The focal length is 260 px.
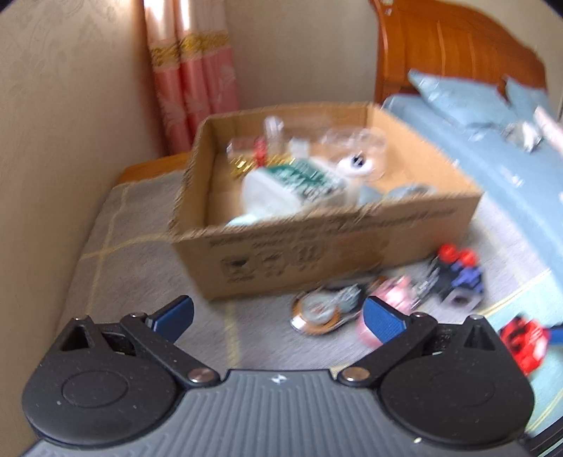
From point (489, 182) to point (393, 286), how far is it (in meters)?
0.705

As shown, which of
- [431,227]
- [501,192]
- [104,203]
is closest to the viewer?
[431,227]

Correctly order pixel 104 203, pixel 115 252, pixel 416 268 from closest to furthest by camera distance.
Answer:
pixel 416 268 < pixel 115 252 < pixel 104 203

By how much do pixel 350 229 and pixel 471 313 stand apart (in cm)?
14.3

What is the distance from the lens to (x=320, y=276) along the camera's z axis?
204 millimetres

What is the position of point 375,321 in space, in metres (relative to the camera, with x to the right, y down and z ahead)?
(0.048, 0.042, 0.119)

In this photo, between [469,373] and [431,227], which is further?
[431,227]

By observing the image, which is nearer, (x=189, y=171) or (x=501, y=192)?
(x=189, y=171)

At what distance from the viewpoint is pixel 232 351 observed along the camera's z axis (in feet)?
0.585

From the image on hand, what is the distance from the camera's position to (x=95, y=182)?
315 millimetres

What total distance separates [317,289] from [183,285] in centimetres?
11.5

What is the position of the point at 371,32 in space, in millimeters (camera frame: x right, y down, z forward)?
(471, -1045, 979)

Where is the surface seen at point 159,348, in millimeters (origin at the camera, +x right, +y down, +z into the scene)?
(-38, 36, 73)

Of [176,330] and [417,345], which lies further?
[176,330]

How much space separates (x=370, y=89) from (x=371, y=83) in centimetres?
3.5

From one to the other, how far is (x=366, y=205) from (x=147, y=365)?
0.151 metres

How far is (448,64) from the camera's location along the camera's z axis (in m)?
0.942

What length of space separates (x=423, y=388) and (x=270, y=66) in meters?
1.339

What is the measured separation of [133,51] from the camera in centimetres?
41.3

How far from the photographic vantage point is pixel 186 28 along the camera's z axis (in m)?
0.413

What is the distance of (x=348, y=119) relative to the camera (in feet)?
1.187

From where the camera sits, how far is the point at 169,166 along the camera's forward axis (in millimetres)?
381

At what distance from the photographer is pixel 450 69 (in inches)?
37.67
